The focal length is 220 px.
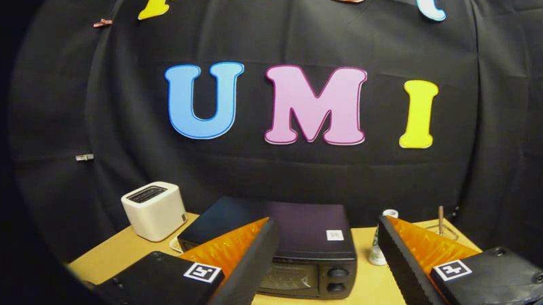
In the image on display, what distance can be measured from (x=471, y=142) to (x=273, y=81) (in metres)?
0.895

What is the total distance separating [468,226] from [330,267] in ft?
3.060

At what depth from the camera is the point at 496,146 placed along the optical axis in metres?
0.561

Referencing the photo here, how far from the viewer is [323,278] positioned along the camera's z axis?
12.69 inches

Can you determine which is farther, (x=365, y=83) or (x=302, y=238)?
(x=365, y=83)

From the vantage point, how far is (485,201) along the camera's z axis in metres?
0.616

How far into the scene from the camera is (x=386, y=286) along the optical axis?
0.377m

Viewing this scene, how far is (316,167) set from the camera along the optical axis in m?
0.783

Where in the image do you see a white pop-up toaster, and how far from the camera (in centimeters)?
[154, 210], 57.2 centimeters

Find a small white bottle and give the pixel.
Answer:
(377, 250)

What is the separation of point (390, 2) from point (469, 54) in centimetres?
44.3

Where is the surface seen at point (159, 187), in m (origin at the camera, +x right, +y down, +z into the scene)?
(-0.404, 0.148, 0.707)

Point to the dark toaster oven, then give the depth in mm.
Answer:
(298, 253), 333 mm

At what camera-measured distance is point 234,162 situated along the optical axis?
817mm

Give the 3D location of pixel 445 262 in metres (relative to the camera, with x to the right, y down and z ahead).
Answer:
(0.070, 0.062, 0.064)

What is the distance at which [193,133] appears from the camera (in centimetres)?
81.0

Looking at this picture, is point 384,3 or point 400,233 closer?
point 400,233

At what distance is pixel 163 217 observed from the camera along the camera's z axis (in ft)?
2.003

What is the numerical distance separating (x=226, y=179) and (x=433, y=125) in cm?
83.7

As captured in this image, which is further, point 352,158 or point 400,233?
point 352,158

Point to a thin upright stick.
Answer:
(440, 218)
